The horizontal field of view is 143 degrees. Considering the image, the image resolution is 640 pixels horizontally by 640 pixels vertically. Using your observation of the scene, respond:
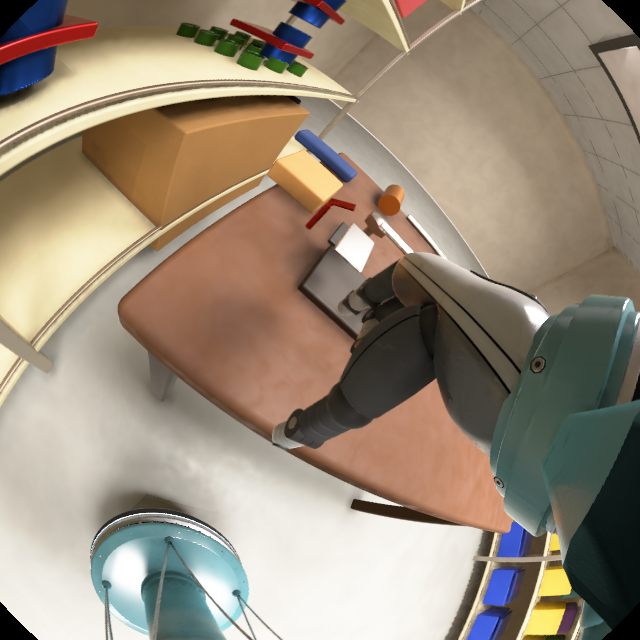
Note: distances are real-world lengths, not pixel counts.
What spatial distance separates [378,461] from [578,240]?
20.443 ft

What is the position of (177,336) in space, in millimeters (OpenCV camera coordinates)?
(-125, 14, 201)

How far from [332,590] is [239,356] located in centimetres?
135.3

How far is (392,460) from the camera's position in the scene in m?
0.292

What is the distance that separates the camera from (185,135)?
47.0cm

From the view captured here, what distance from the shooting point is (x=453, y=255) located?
11.134ft

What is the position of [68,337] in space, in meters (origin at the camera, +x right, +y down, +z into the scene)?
(-0.881, 0.061, 0.590)

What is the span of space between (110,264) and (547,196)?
231.33 inches

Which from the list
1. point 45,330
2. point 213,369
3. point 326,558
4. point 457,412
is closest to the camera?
point 457,412

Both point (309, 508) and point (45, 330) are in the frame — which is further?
point (309, 508)

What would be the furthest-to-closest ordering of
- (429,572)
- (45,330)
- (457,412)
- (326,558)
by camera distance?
(429,572) → (326,558) → (45,330) → (457,412)

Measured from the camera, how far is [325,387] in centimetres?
27.6

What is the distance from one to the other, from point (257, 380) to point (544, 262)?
6.198m

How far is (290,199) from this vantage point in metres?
0.364

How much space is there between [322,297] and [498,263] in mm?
5772

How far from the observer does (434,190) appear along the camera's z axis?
410.9 cm

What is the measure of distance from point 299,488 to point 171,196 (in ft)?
3.885

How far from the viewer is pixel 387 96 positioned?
316.3 centimetres

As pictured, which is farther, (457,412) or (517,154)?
(517,154)

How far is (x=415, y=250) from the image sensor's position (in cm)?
57.6

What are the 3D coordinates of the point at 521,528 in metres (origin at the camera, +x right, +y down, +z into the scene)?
(1.872, 1.937, 1.275)

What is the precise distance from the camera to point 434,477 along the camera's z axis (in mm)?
328

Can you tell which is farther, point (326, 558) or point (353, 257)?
point (326, 558)
